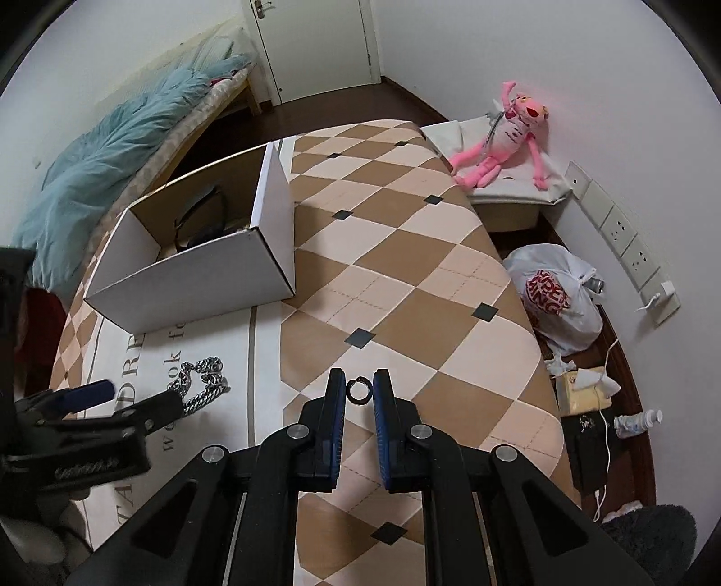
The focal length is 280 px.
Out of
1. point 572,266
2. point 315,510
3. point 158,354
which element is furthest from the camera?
point 572,266

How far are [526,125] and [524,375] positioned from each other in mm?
722

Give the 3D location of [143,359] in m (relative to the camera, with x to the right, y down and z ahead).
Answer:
(-0.190, 0.047, 0.189)

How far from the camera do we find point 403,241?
0.211 meters

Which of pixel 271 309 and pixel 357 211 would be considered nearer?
pixel 271 309

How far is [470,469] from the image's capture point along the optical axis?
2.39 inches

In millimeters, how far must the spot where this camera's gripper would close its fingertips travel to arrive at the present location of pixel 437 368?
53

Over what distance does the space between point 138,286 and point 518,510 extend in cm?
22.8

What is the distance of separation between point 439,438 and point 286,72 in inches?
98.57

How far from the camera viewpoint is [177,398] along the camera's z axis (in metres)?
0.140

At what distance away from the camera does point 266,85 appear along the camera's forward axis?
1632 millimetres

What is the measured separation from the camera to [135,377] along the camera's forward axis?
0.180 m

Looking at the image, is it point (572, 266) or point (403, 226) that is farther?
point (572, 266)

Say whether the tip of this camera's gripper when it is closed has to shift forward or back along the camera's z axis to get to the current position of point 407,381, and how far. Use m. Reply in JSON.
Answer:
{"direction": "forward", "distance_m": 0.026}

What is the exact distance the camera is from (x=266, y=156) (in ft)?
0.601

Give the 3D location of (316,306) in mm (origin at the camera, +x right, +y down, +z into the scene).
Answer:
(-29, 0, 191)

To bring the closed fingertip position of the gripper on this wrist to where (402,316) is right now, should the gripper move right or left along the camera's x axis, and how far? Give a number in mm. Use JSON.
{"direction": "right", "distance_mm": 27}

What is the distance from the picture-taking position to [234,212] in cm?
25.0

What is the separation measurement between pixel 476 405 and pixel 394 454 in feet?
0.310

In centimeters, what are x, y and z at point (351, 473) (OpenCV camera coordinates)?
(-0.4, 9.1, 13.3)

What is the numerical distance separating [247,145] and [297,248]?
1.640 m

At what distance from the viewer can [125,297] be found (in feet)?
0.513

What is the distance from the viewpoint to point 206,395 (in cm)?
16.7

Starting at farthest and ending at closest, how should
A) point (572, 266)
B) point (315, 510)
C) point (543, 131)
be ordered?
point (543, 131)
point (572, 266)
point (315, 510)

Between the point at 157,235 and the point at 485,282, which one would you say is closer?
the point at 485,282

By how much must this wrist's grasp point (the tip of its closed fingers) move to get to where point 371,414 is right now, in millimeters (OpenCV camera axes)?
(6, 24, 19)
